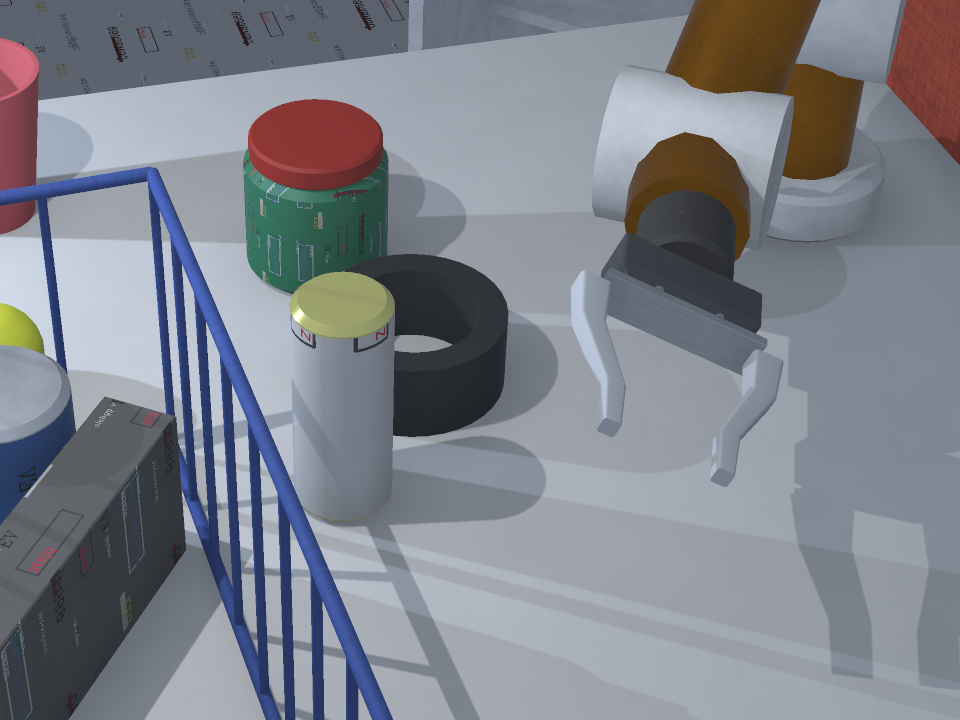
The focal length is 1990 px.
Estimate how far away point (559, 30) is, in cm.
238.9
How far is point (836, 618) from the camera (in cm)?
102.6
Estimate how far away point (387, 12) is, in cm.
285.1
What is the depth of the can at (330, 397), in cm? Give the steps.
Physical size ~ 5.2 cm
Opposite edges: (292, 397), (393, 397)
Size in pixels = 393 - 292 = 101 px
Distance from the camera = focal length * physical size / size in pixels = 1990 * 5.2 / 101 = 102.5 cm
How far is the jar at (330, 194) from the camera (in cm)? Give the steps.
Physical size ~ 8.6 cm
Opposite edges: (244, 198), (387, 192)
Size in pixels = sqrt((387 - 244)**2 + (198 - 192)**2) = 143 px
Distance from the camera = focal length * physical size / size in pixels = 1990 * 8.6 / 143 = 119.7 cm
